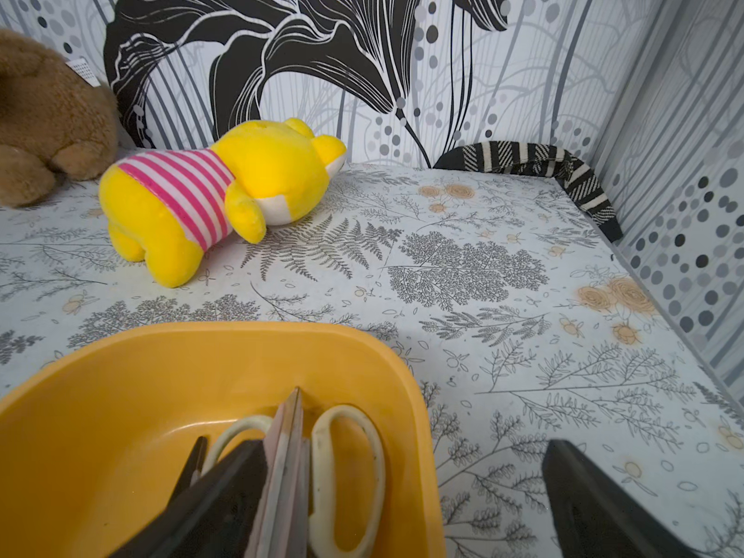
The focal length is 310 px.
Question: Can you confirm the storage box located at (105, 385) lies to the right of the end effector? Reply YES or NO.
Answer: NO.

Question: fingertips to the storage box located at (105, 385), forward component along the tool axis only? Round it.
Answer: Approximately 0.04 metres.

